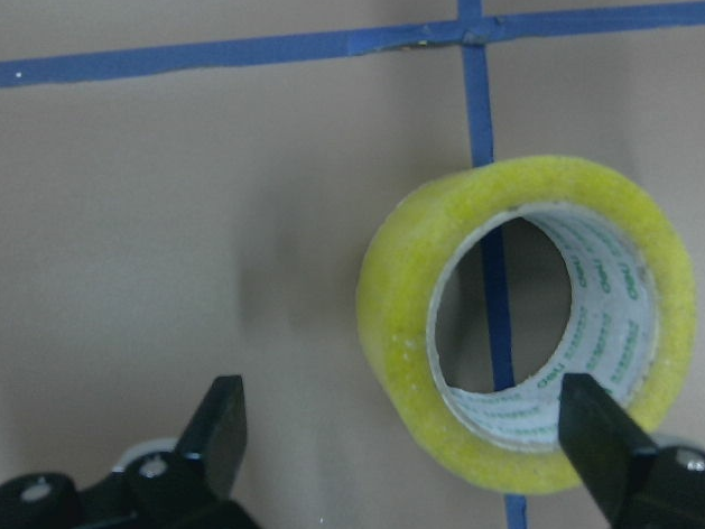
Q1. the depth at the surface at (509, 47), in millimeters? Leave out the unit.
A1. 211

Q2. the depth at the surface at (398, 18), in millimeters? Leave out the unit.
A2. 204

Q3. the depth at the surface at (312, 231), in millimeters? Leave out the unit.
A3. 207

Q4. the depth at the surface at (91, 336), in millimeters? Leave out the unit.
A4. 198

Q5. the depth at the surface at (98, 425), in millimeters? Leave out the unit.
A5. 202

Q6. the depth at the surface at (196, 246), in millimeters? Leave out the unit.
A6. 201

